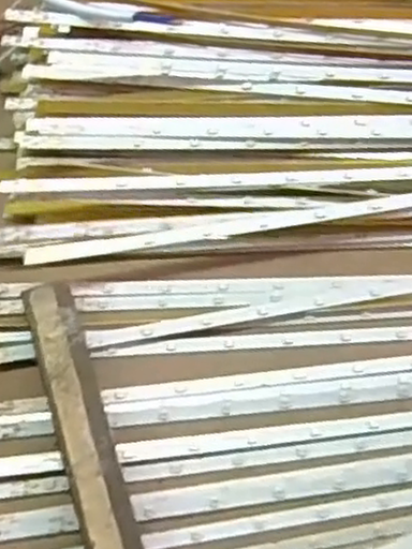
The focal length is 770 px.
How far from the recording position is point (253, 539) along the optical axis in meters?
0.32

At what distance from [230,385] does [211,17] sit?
17.1 cm

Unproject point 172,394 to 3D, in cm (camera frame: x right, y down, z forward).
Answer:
(-1.4, 4.9, 33.3)

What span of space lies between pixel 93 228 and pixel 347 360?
12.2cm

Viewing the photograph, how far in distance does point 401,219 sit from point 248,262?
2.80 inches

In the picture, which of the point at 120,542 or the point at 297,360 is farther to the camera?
the point at 297,360

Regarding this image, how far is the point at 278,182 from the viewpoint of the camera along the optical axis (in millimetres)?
343

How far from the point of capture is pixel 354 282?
1.137ft

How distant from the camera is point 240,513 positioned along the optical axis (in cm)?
32.0

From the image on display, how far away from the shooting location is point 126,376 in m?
0.34

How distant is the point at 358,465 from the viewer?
1.071 feet

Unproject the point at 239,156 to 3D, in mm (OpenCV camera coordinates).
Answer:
(15, -54, 347)

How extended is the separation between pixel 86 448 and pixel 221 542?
6.4 centimetres

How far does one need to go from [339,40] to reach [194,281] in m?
0.13

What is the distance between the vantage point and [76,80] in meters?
0.34

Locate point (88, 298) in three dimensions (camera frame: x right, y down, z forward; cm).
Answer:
(-5.1, 1.0, 34.2)

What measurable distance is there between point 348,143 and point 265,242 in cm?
6.0

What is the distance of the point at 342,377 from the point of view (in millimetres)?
336

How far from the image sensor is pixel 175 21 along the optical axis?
354 mm

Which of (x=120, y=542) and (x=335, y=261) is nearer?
(x=120, y=542)
